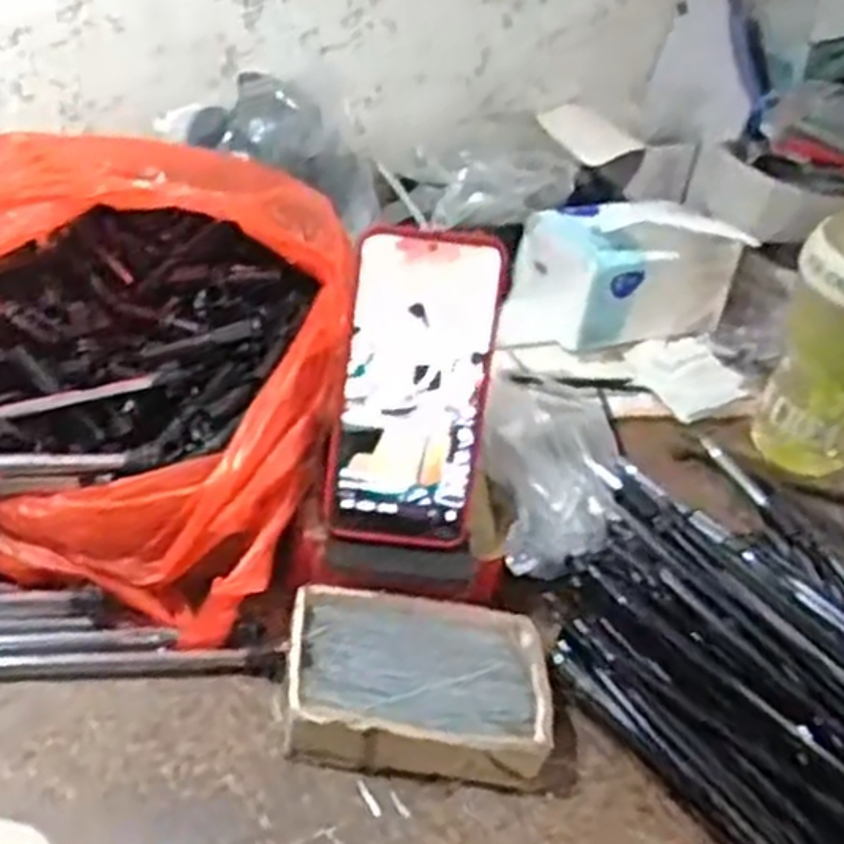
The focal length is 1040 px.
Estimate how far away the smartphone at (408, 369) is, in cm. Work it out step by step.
Opposite edges: (435, 231), (398, 543)
Physical size across the line of sight ≈ 16.5 cm
Apparent size = sqrt((435 - 398)^2 + (543 - 231)^2) = 314 px
Depth = focal length * physical size / apparent size = 1040 * 16.5 / 314 = 54.6 cm
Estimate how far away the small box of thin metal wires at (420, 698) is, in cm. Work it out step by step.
Opposite edges: (287, 670), (552, 703)
Physical size across the line of sight ≈ 13.8 cm
Apparent size = sqrt((552 - 287)^2 + (703 - 670)^2) = 267 px
Depth = focal length * physical size / apparent size = 1040 * 13.8 / 267 = 53.8 cm
